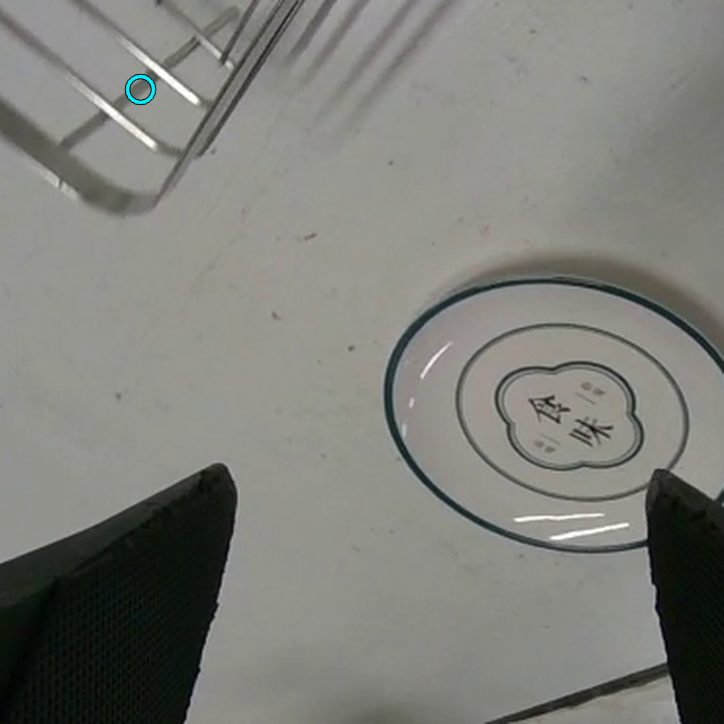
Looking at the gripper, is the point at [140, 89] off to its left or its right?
With the gripper as reference, the point at [140, 89] sits to the left.
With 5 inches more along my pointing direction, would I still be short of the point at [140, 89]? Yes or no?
yes
